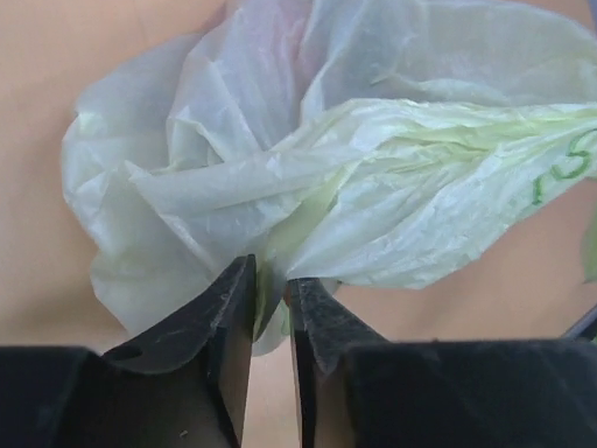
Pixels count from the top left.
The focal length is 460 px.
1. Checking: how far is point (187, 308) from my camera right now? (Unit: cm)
9.9cm or so.
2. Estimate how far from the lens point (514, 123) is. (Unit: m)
Estimated at 0.154m.
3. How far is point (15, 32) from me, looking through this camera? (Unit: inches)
8.9in.
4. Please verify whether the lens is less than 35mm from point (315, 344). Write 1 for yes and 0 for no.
0
